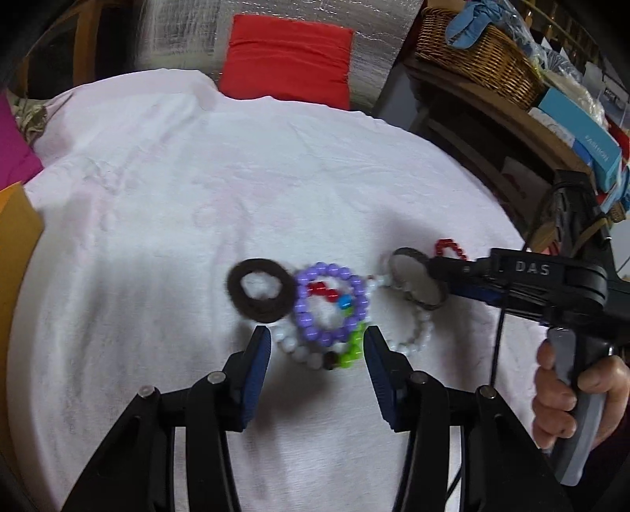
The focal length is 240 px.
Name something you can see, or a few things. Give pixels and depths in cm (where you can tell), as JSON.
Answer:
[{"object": "purple bracelet", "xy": [335, 305]}, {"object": "dark hair tie", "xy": [260, 290]}, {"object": "orange box", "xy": [16, 232]}, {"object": "white cloth", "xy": [197, 177], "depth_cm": 20.9}]

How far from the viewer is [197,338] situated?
130mm

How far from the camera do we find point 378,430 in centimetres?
12.1

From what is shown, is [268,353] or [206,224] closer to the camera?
[268,353]

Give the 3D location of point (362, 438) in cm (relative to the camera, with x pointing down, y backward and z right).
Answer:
(10.0, -11.7, 2.9)

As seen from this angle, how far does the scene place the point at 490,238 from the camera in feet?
1.045

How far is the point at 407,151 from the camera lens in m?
0.423

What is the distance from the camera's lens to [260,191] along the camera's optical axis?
21.3 cm

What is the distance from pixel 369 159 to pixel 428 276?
0.690ft

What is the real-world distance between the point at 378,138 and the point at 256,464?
1.713 feet

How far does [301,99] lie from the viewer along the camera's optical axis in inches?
21.98

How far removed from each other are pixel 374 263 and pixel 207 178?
178mm

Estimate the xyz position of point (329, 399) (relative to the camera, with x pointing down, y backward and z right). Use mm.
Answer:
(76, -128, 9)

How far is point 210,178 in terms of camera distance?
21.2 cm

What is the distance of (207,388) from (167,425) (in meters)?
0.023

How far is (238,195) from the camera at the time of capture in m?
0.204

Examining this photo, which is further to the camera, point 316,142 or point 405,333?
point 316,142

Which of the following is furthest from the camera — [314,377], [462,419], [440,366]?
[440,366]
